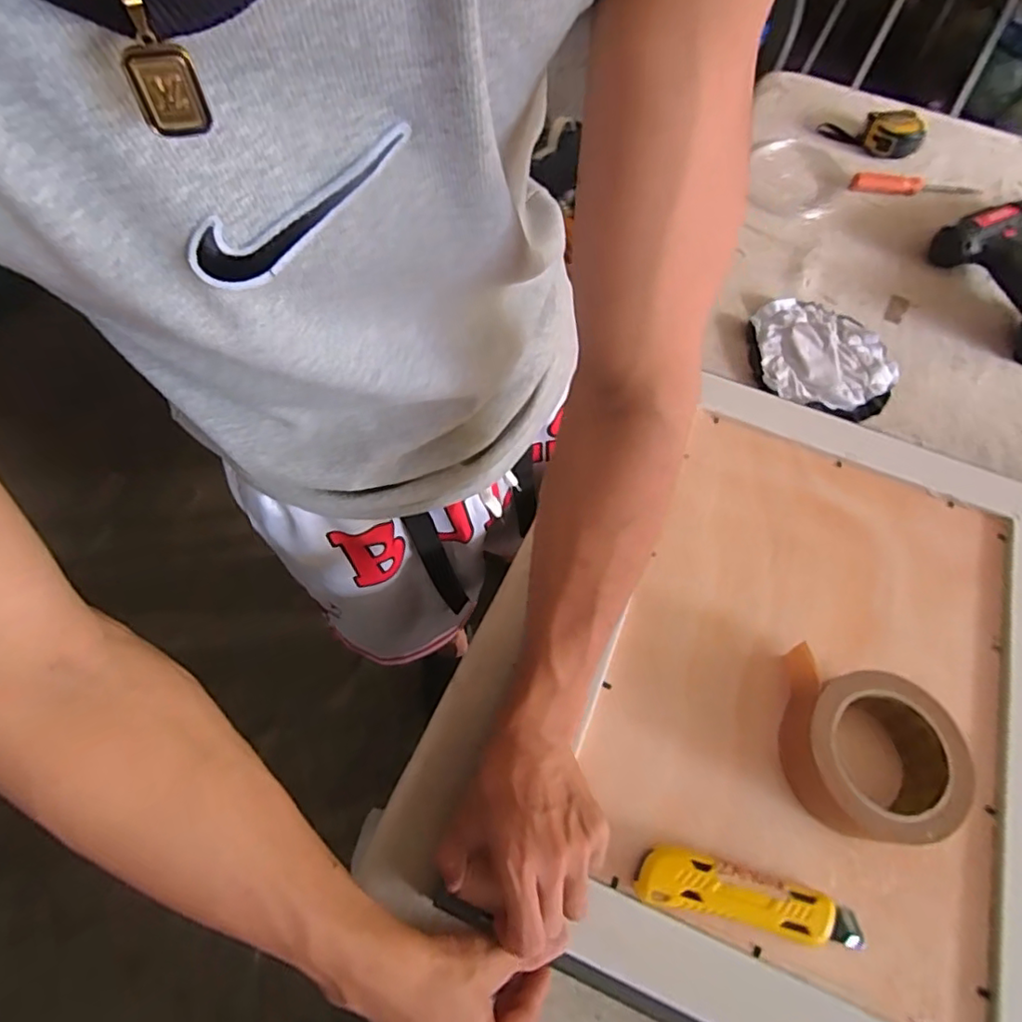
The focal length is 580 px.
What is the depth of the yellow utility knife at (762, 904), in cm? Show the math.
Edges: (635, 872), (861, 929)
True span across the view ≈ 15.4 cm
Span in pixels = sqrt((861 - 635)^2 + (929 - 872)^2) = 233 px
Depth = focal length * true span / span in pixels = 580 * 15.4 / 233 = 38.3 cm
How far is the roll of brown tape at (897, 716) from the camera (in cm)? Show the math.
Edges: (792, 648), (953, 833)
True span across the view ≈ 17.3 cm
Span in pixels = sqrt((953 - 792)^2 + (833 - 648)^2) = 245 px
Depth = focal length * true span / span in pixels = 580 * 17.3 / 245 = 41.0 cm
